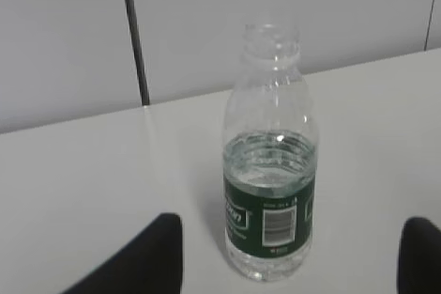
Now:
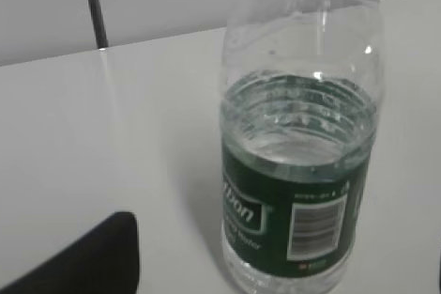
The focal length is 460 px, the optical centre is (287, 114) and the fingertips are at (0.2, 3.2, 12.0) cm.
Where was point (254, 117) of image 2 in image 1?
[241, 160]
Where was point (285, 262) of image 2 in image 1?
[261, 247]
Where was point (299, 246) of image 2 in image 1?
[269, 237]
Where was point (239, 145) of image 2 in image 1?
[233, 176]
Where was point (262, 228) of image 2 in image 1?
[246, 225]
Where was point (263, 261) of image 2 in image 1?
[248, 247]
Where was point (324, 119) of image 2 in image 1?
[281, 159]
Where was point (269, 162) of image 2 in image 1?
[248, 186]
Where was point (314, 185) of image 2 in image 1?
[274, 199]
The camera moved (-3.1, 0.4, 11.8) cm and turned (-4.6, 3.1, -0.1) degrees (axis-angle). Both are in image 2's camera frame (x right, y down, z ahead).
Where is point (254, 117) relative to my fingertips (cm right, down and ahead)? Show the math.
Same point in image 1: (241, 160)
Lens distortion: small
With the camera's turn undone = (241, 160) rotated by (4.6, -3.1, 0.1) degrees = (216, 123)
Shift in x = 216 - 254 = -38 px
Pixels from centre = 216 - 287 = -71 px
Depth = (focal length × move right - pixels from centre × move ahead) / shift = (460 × (-3.1) - (-71) × 11.8) / (-38) = (-1426 - (-837.8)) / (-38) = -588.2 / (-38) = 15.5 cm
Right of the camera = (x - centre x) × depth / focal length = (254 - 287) × 15.5 / 460 = -1.1 cm
Down from the camera = (y - centre y) × depth / focal length = (117 - 114) × 15.5 / 460 = 0.1 cm
Offset = (right, down, depth) - fingertips = (-1.1, 0.1, 15.5) - (0.2, 3.2, 12.0) = (-1.3, -3.1, 3.5) cm
Between the fingers? no
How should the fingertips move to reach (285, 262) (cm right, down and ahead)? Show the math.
Same point in image 1: (261, 247)
Lens distortion: small
With the camera's turn undone = (261, 247) rotated by (4.6, -3.1, 0.1) degrees = (236, 208)
Shift in y = 208 - 262 = -54 px
Pixels from centre = 208 - 114 = 94 px
Depth = (focal length × move down - pixels from centre × move ahead) / shift = (460 × 0.4 - 94 × 11.8) / (-54) = (184 - 1109.2) / (-54) = -925.2 / (-54) = 17.1 cm
Right of the camera = (x - centre x) × depth / focal length = (285 - 287) × 17.1 / 460 = -0.1 cm
Down from the camera = (y - centre y) × depth / focal length = (262 - 114) × 17.1 / 460 = 5.5 cm
Offset = (right, down, depth) - fingertips = (-0.1, 5.5, 17.1) - (0.2, 3.2, 12.0) = (-0.3, 2.3, 5.1) cm
Between the fingers? no
